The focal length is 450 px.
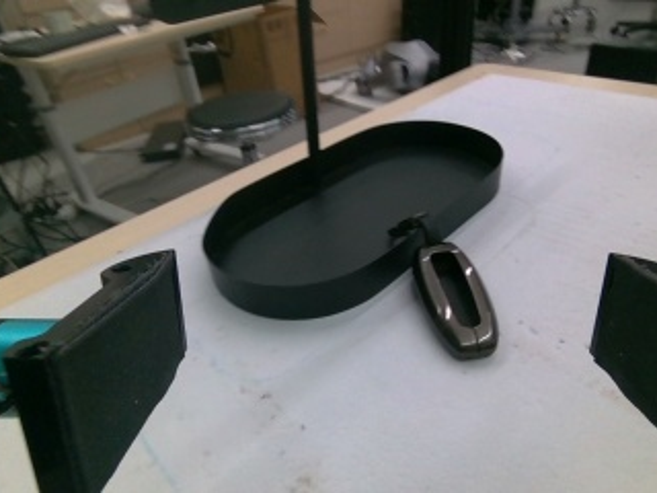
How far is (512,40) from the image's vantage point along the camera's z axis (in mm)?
3291

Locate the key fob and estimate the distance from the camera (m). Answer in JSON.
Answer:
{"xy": [458, 300], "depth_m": 0.269}

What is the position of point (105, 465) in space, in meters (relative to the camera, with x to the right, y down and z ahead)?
(-0.032, 0.032, 0.065)

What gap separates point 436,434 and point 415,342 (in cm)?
6.2

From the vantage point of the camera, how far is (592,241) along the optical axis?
12.99 inches

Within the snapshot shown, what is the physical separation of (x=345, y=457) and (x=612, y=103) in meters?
0.552

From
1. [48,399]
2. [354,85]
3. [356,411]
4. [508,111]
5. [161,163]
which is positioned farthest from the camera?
[354,85]

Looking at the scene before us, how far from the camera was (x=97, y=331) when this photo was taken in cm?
6.5

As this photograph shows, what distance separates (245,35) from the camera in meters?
2.182

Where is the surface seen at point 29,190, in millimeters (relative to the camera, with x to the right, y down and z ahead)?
(-1314, -249, 1993)

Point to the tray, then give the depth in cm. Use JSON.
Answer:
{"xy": [257, 270], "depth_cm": 34.5}

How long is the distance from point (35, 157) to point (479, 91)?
2.437 metres

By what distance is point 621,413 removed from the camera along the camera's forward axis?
0.218m

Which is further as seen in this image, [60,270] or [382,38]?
[382,38]

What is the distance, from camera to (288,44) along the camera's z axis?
2184 mm

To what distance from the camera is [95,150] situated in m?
2.358

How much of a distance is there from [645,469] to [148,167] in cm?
225.0

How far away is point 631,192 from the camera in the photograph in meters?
0.379

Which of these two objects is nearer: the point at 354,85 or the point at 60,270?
the point at 60,270
